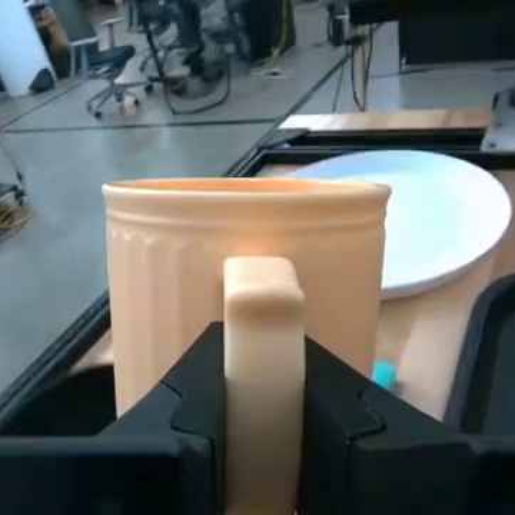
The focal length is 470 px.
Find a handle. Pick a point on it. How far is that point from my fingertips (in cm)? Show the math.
Where the fingertips would meet: pixel (251, 342), depth ≈ 11.0 cm
Handle: pixel (263, 293), depth ≈ 7.5 cm
Ahead = object depth - fingertip depth = 7.5 - 11.0 = -3.5 cm
Right of the fingertips ≈ -0.1 cm
Down from the fingertips ≈ -1.4 cm
Distance = √(ahead² + right² + down²) = √((-3.5)² + (-0.1)² + (-1.4)²) = 3.8 cm
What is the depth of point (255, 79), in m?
4.197
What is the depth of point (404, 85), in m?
3.277
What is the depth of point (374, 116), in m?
0.703
